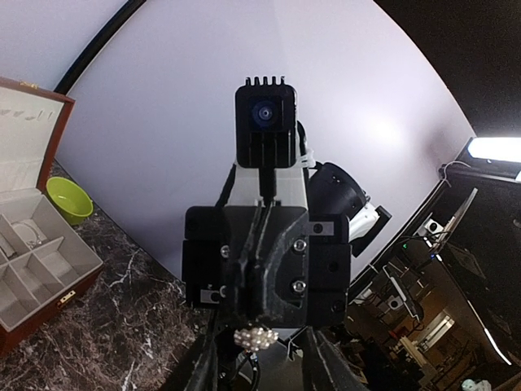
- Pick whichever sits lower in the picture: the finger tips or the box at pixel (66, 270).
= the finger tips
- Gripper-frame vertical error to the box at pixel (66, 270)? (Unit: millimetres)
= down by 181
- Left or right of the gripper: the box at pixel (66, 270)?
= left
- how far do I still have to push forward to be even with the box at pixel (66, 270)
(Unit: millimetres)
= 235
